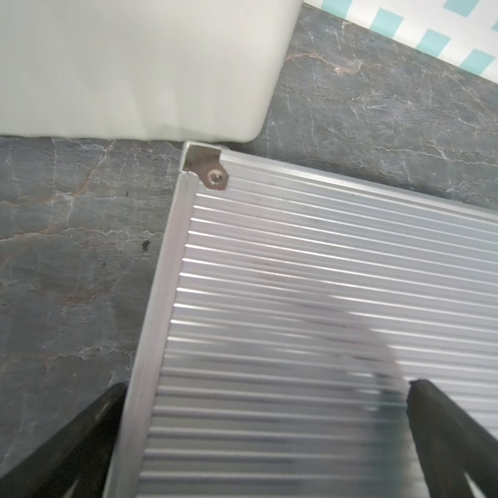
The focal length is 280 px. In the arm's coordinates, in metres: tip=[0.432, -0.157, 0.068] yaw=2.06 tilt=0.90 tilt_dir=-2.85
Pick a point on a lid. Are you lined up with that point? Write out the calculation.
Lid: pixel (364, 301)
Going straight down, the gripper lands at: (268, 398)
Gap right in the picture ≈ 0.043 m
Gap up in the picture ≈ 0.034 m
Picture right, in the arm's axes = (cos(yaw), sin(yaw)) = (cos(2.06), sin(2.06)) = (-0.470, 0.883)
Picture up, in the arm's axes = (-sin(yaw), cos(yaw)) = (-0.883, -0.470)
Move = gap right * picture right + gap up * picture up = 0.043 * (-0.470, 0.883) + 0.034 * (-0.883, -0.470) = (-0.050, 0.022) m
Goal = tip + move = (0.432, -0.157) + (-0.050, 0.022) = (0.382, -0.135) m
Length of the move = sqrt((-0.050)^2 + 0.022^2) = 0.055 m
Lined up (within 0.02 m)? 0.055 >= 0.02, so no
